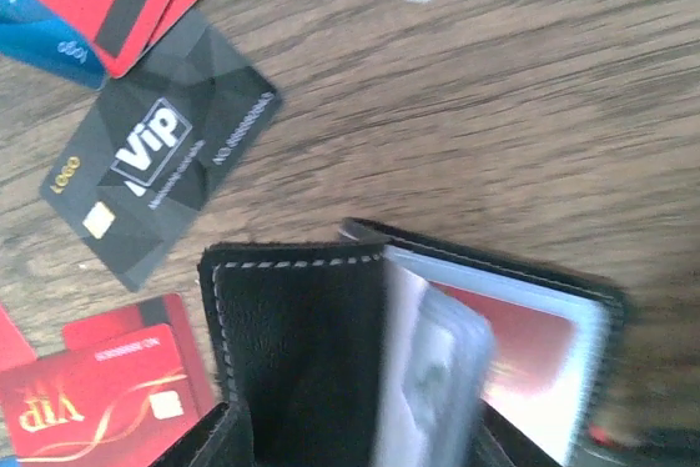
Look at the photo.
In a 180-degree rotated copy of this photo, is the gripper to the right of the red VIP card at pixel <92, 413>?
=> No.
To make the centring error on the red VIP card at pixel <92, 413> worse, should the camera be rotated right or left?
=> Right.
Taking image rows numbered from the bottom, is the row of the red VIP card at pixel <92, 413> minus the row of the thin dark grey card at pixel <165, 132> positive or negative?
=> Negative.
